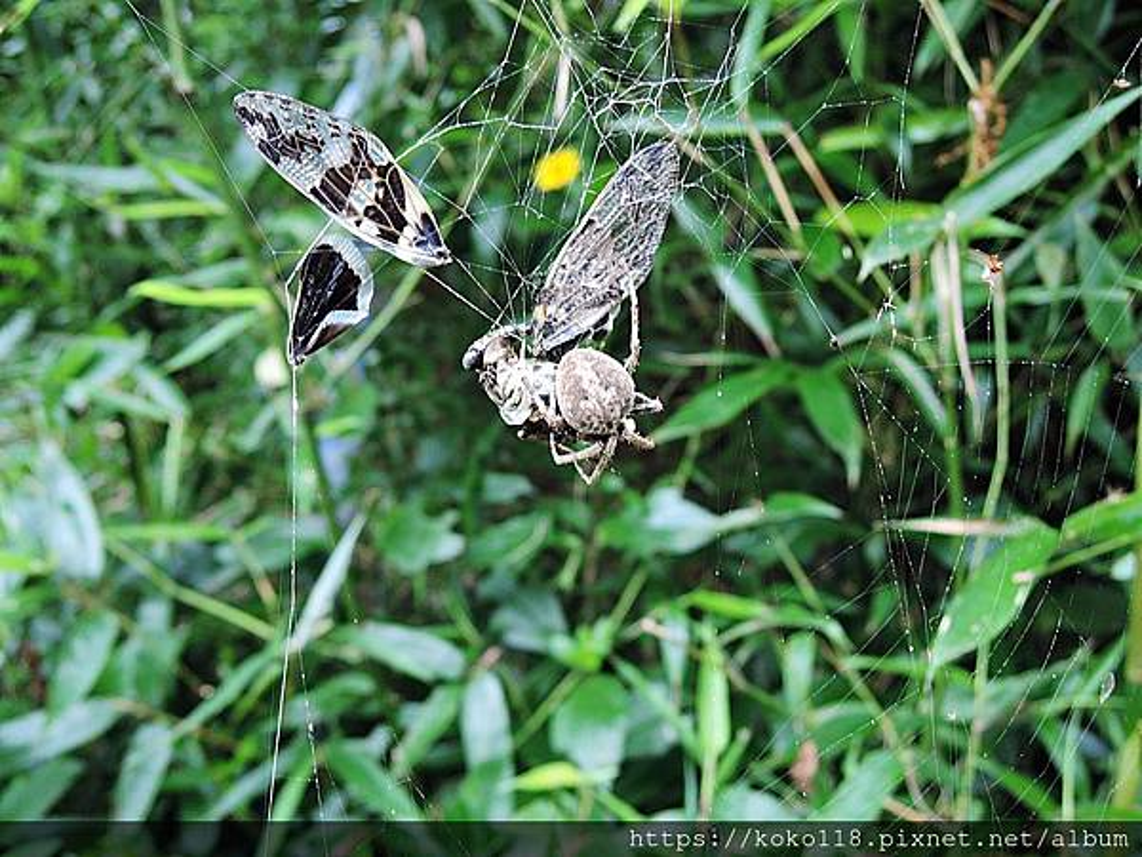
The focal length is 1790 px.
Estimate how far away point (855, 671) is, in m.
0.417
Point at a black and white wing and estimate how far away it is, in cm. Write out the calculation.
Position in the image: (343, 174)
Edges: (240, 94), (450, 259)
Size in the image = √((450 - 240)² + (259 - 94)²) = 267 px
Real size ≈ 3.6 cm
Distance from the camera = focal length × real size / size in the image = 1790 × 3.6 / 267 = 24.1 cm
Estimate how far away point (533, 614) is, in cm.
45.7
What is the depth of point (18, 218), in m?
0.520
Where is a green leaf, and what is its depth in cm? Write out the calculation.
Position in the image: (728, 271)
Edges: (682, 199), (775, 347)
Size in the image = √((775 - 682)² + (347 - 199)²) = 175 px
Real size ≈ 4.0 cm
Distance from the camera = focal length × real size / size in the image = 1790 × 4.0 / 175 = 40.9 cm
